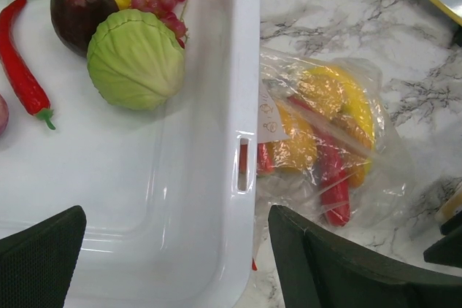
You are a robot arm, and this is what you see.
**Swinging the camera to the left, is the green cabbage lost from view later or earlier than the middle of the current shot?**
Later.

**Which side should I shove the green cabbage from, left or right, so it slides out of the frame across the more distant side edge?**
Left.

